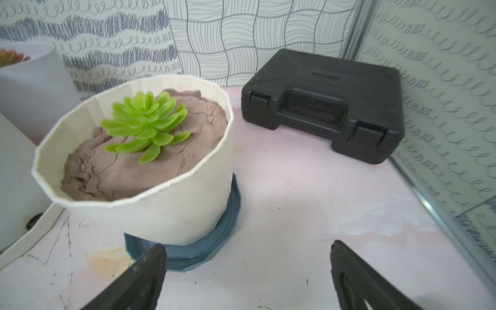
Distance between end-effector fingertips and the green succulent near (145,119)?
The fingertips are 11.3 cm from the green succulent near (145,119).
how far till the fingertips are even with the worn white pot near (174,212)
2.3 cm along the approach axis.
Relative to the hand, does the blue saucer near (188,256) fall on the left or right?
left
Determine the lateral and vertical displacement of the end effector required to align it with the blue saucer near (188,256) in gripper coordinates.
To line the gripper up with the blue saucer near (188,256) in its own frame, it should move 6.1 cm left and 8.7 cm down.
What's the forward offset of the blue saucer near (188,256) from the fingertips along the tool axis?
About 5.5 cm.
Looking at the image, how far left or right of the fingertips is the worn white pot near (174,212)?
Best guess: 4.8 cm left.
